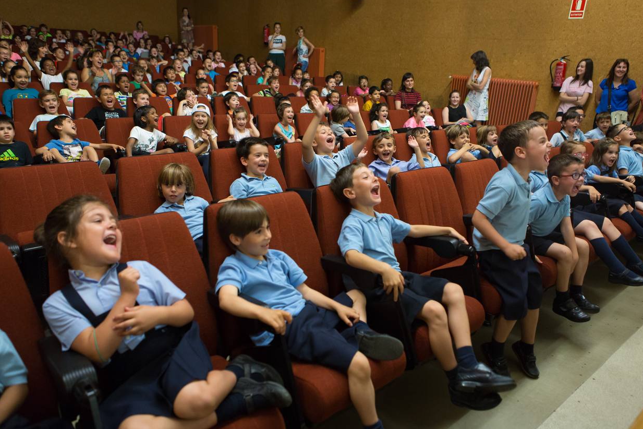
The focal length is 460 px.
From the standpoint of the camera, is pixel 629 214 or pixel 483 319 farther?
pixel 629 214

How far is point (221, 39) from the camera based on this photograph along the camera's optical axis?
1113 cm

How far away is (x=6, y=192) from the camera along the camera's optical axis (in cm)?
182

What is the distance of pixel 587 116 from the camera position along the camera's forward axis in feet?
18.7

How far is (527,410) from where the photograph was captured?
1.64m

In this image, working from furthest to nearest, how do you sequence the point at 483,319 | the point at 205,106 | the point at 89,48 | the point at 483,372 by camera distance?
the point at 89,48
the point at 205,106
the point at 483,319
the point at 483,372

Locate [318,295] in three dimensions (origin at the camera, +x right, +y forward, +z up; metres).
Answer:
(-0.01, 1.48, -0.26)

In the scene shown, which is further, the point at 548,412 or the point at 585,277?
the point at 585,277

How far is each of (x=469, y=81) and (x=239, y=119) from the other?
3.45 metres

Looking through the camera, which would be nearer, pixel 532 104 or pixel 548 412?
pixel 548 412

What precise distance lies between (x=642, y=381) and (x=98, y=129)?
13.1ft

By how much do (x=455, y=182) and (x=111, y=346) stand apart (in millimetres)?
1735

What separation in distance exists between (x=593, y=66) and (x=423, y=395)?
5511 mm

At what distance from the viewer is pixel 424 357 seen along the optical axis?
144 centimetres

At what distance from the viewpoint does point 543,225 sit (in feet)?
6.93

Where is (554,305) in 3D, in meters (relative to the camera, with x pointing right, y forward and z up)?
(1.06, 2.09, -0.41)

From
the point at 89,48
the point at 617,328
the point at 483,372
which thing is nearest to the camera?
the point at 483,372

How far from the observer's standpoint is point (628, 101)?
527 centimetres

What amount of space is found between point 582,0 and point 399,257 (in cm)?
546

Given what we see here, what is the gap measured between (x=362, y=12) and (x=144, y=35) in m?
4.79

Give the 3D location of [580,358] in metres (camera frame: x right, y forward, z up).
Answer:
(1.12, 1.98, -0.62)

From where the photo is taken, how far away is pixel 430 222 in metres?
2.02

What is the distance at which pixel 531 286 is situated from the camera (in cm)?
177
